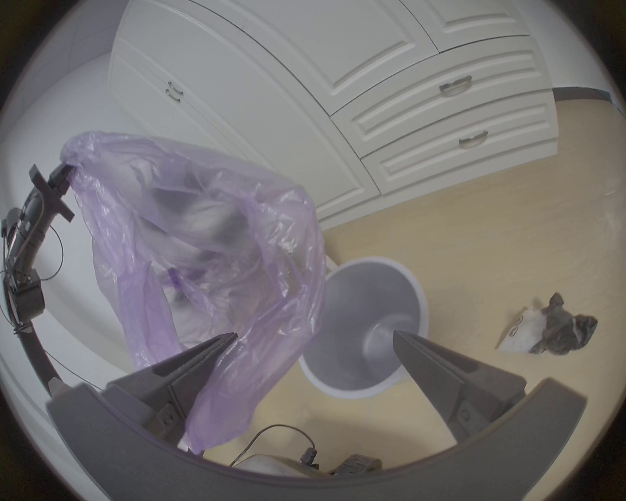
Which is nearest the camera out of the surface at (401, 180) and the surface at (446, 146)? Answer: The surface at (446, 146) is closer.
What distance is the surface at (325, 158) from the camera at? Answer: Approximately 24 in.
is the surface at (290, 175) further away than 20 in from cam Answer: Yes
